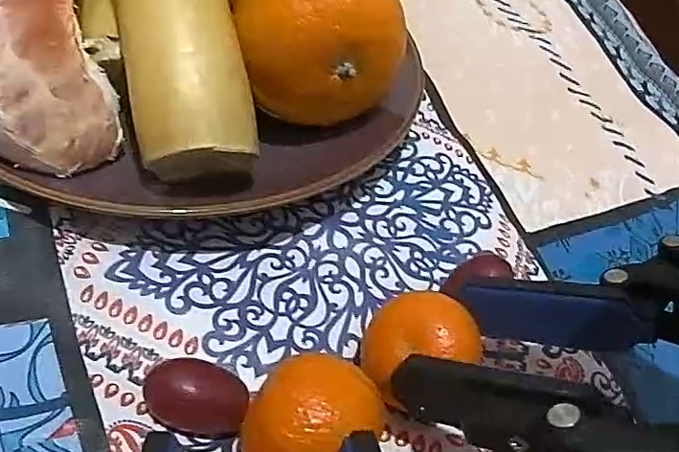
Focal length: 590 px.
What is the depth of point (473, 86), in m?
0.255
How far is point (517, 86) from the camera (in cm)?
26.3
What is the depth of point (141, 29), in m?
0.164
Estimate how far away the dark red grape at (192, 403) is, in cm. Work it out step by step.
True size ≈ 2.0 cm
Edge pixels: (184, 435), (205, 361)
Apparent size = √((205 − 184)² + (435 − 361)²) = 77 px
Depth = focal length × true size ÷ apparent size = 590 × 2.0 ÷ 77 = 15.3 cm
